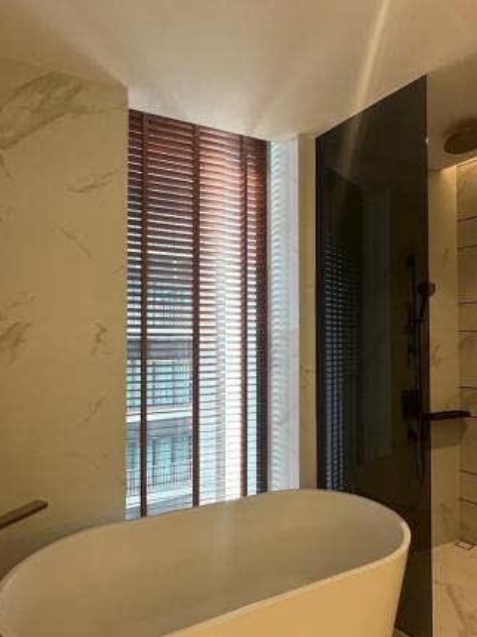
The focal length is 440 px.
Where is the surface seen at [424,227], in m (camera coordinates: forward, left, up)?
(2.04, -0.87, 0.42)

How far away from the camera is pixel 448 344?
298 cm

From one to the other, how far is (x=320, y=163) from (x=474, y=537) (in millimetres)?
2633

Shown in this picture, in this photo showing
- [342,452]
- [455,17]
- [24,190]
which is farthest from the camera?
[342,452]

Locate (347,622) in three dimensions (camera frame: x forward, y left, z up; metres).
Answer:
(1.43, -0.37, -1.02)

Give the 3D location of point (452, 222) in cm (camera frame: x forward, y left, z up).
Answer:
(305, -150, 66)

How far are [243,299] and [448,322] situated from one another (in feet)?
4.78

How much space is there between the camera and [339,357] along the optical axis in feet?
8.00

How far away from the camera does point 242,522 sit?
2.06m

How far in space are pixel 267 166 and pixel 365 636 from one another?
8.05 ft

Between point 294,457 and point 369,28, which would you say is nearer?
point 369,28

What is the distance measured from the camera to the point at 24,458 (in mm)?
1888

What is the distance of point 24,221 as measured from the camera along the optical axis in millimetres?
1960

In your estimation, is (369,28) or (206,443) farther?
(206,443)

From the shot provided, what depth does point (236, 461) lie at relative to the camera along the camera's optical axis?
2.62 meters

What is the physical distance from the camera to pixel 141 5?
5.38ft

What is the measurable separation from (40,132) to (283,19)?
111cm

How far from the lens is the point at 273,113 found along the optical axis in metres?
2.38

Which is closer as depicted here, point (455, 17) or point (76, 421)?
point (455, 17)

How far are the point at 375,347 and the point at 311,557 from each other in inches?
43.4

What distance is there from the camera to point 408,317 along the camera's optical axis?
7.05 feet

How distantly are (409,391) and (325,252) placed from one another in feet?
3.01

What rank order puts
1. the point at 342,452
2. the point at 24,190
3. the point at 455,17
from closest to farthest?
the point at 455,17, the point at 24,190, the point at 342,452
